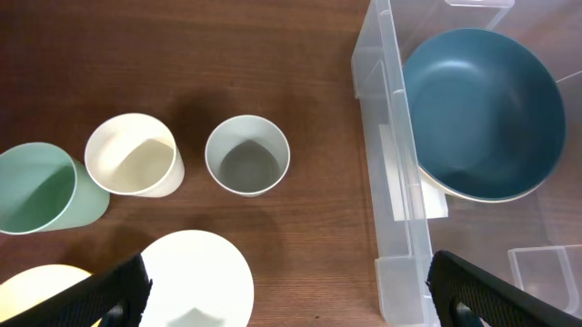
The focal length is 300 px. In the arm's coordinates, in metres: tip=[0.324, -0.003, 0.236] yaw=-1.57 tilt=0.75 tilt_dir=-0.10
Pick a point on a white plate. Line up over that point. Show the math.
White plate: at (196, 267)
Spot straight below the gripper: (269, 256)
Offset right in the picture ≈ -0.076 m
Offset up in the picture ≈ -0.012 m
Picture right, in the arm's axes = (cos(yaw), sin(yaw)) = (cos(-1.57), sin(-1.57)) = (0.001, -1.000)
Picture up, in the arm's axes = (-sin(yaw), cos(yaw)) = (1.000, 0.001)
Move = offset right × picture right + offset up × picture up = -0.076 × (0.001, -1.000) + (-0.012) × (1.000, 0.001) = (-0.012, 0.076) m
New position = tip + move = (0.324, -0.003) + (-0.012, 0.076) = (0.312, 0.073) m
Distance to move = √((-0.012)² + 0.076²) = 0.077 m
Lined up to begin with (within 0.02 m)? 0.077 ≥ 0.02, so no
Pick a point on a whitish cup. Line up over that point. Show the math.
Whitish cup: at (134, 163)
Spot straight below the gripper: (269, 256)
Offset right in the picture ≈ -0.153 m
Offset up in the picture ≈ 0.097 m
Picture right, in the arm's axes = (cos(yaw), sin(yaw)) = (cos(-1.57), sin(-1.57)) = (0.001, -1.000)
Picture up, in the arm's axes = (-sin(yaw), cos(yaw)) = (1.000, 0.001)
Move = offset right × picture right + offset up × picture up = -0.153 × (0.001, -1.000) + 0.097 × (1.000, 0.001) = (0.097, 0.153) m
New position = tip + move = (0.324, -0.003) + (0.097, 0.153) = (0.421, 0.150) m
Distance to move = √(0.097² + 0.153²) = 0.181 m
Lined up to begin with (within 0.02 m)? 0.181 ≥ 0.02, so no
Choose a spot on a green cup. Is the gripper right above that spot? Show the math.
Green cup: at (53, 199)
Spot straight below the gripper: (269, 256)
Offset right in the picture ≈ -0.231 m
Offset up in the picture ≈ 0.056 m
Picture right, in the arm's axes = (cos(yaw), sin(yaw)) = (cos(-1.57), sin(-1.57)) = (0.001, -1.000)
Picture up, in the arm's axes = (-sin(yaw), cos(yaw)) = (1.000, 0.001)
Move = offset right × picture right + offset up × picture up = -0.231 × (0.001, -1.000) + 0.056 × (1.000, 0.001) = (0.056, 0.231) m
New position = tip + move = (0.324, -0.003) + (0.056, 0.231) = (0.380, 0.228) m
Distance to move = √(0.056² + 0.231²) = 0.238 m
Lined up (within 0.02 m)? 0.238 ≥ 0.02, so no
